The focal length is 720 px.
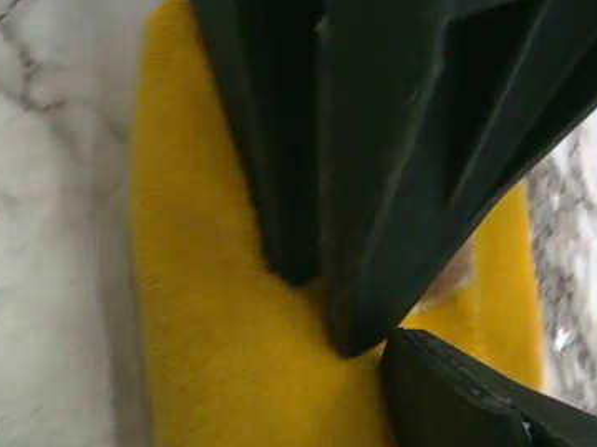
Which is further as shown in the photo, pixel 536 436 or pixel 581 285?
pixel 581 285

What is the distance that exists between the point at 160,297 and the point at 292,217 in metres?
0.032

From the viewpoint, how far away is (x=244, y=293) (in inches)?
5.83

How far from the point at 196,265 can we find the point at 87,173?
0.140ft

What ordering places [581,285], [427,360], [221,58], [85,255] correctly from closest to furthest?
[427,360]
[221,58]
[85,255]
[581,285]

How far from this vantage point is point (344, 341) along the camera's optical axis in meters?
0.144

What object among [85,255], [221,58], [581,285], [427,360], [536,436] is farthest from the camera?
[581,285]

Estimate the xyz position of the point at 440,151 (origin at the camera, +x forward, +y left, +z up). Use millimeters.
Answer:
(129, -24, 12)

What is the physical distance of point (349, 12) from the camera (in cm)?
10.6

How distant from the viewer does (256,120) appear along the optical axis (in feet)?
0.468

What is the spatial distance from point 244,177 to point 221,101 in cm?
1.7

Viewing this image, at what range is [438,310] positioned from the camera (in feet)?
0.568

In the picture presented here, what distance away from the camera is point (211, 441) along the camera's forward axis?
0.447 feet

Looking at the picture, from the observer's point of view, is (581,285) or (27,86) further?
(581,285)

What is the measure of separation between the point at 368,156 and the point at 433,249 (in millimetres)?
34

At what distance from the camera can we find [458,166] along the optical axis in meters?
0.130

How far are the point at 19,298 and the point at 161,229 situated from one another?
1.48 inches

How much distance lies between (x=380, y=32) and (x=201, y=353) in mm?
73

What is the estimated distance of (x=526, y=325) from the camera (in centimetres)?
19.0

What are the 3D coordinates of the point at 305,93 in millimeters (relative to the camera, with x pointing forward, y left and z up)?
(145, -1, 26)

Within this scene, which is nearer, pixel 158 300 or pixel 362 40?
pixel 362 40

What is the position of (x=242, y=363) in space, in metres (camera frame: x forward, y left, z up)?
(0.141, 0.011, -0.028)

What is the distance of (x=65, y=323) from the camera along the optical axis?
160 mm
